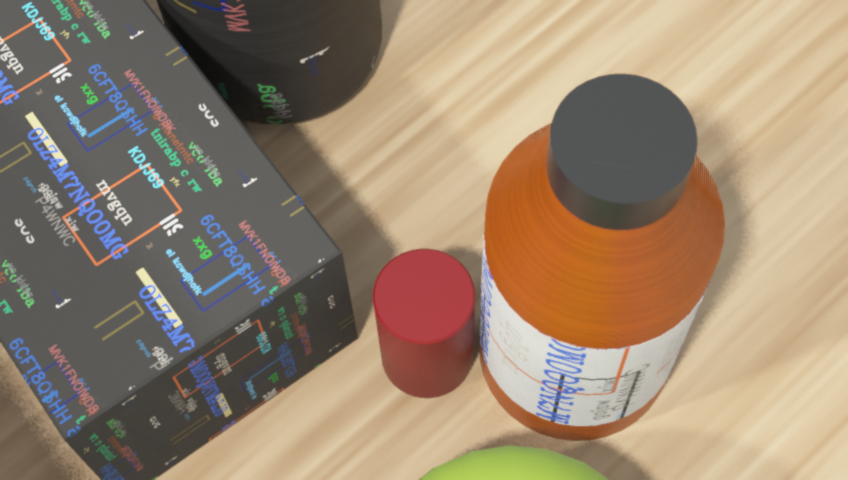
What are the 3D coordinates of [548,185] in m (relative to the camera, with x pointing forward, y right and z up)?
(0.300, 0.027, 0.012)

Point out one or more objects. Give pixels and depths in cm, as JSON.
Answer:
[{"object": "cylinder", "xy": [425, 322], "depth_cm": 35.7}]

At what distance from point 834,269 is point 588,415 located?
96mm

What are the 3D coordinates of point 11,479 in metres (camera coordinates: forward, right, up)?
(0.390, -0.115, -0.067)

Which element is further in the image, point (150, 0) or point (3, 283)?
point (150, 0)

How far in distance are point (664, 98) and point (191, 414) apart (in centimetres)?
15.6

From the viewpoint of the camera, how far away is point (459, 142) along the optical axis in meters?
0.43

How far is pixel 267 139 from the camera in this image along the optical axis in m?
0.43

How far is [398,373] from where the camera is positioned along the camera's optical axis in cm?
38.4

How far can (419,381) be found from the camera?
0.38 m

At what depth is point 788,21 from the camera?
0.45 meters

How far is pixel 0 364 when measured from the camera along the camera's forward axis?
0.40 meters

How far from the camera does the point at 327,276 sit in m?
0.35

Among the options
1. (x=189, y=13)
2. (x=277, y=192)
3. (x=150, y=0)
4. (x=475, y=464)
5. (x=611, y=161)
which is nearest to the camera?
(x=611, y=161)

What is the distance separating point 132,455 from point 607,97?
0.16 meters

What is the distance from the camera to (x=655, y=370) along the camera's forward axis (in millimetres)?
351

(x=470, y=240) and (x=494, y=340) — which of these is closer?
(x=494, y=340)

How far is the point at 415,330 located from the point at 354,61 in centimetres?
10.0
